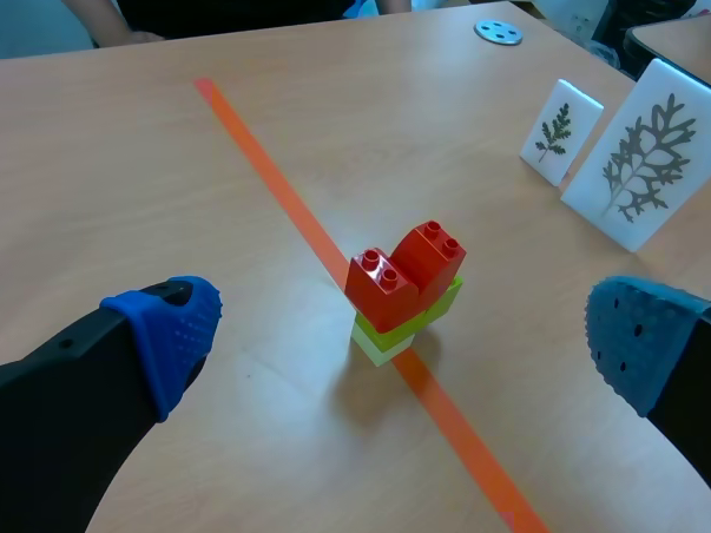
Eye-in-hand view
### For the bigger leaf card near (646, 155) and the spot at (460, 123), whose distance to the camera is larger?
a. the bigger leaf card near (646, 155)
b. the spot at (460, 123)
b.

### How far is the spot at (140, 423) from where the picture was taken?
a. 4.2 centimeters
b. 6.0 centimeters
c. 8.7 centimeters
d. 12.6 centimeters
c.

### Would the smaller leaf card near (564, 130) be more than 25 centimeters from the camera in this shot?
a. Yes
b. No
a.

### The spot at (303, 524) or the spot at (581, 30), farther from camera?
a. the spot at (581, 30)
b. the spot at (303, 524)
a.

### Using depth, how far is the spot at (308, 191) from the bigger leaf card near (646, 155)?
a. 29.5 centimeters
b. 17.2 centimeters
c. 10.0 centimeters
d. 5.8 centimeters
a.

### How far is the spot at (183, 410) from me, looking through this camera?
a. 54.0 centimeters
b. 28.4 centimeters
b.

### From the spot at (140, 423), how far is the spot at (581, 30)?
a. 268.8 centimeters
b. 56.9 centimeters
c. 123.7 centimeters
a.

